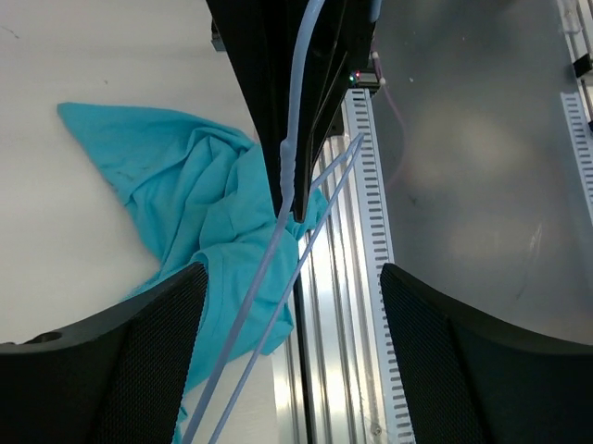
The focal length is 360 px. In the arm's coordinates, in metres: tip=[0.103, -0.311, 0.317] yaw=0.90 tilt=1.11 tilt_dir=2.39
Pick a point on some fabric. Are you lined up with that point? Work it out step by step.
Fabric: pixel (186, 173)
Where the gripper would land if it went straight down: (253, 298)
Error right in the picture ~ -0.087 m
Error up in the picture ~ 0.144 m
Picture right, in the arm's axes = (cos(yaw), sin(yaw)) = (cos(0.90), sin(0.90)) = (0.622, 0.783)
Picture up, in the arm's axes = (-sin(yaw), cos(yaw)) = (-0.783, 0.622)
Move = error right * picture right + error up * picture up = -0.087 * (0.622, 0.783) + 0.144 * (-0.783, 0.622) = (-0.167, 0.021) m
Target = tip + move = (0.103, -0.311) + (-0.167, 0.021) = (-0.064, -0.290) m
Distance to move = sqrt((-0.167)**2 + 0.021**2) = 0.168 m
Lined up (within 0.02 m)? 0.168 >= 0.02, so no
